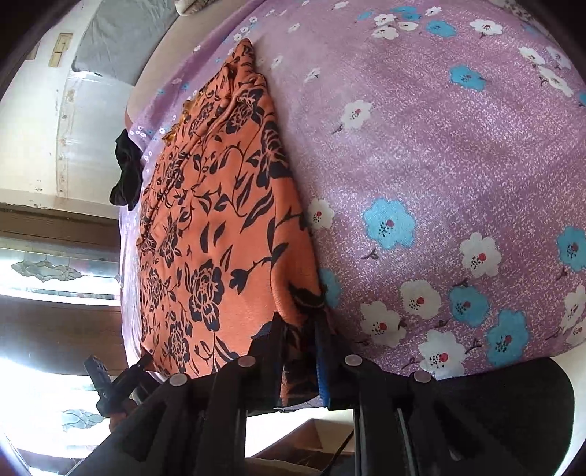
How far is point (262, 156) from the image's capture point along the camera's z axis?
0.17 meters

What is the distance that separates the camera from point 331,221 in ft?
0.41

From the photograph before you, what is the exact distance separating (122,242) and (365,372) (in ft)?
3.89

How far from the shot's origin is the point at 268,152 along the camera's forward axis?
157 mm

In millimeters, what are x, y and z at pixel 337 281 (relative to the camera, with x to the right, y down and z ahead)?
(22, 13, 121)

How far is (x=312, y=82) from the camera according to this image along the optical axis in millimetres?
155

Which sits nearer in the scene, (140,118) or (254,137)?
(254,137)

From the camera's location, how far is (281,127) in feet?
0.56

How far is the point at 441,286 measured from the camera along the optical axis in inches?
3.39

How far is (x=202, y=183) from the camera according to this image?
0.25m

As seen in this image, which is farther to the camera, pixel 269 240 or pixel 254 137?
pixel 254 137

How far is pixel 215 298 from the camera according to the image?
0.20 meters

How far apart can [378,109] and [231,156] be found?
0.15 meters

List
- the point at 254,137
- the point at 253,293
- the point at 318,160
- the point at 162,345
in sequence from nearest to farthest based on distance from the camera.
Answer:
the point at 318,160, the point at 253,293, the point at 254,137, the point at 162,345

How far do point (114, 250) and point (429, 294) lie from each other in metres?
1.64

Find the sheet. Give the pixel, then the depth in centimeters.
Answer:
[439, 164], 8.4 centimeters

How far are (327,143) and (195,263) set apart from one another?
0.612 feet

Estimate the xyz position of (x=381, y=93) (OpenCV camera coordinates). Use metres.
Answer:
(0.054, -0.106, 0.109)
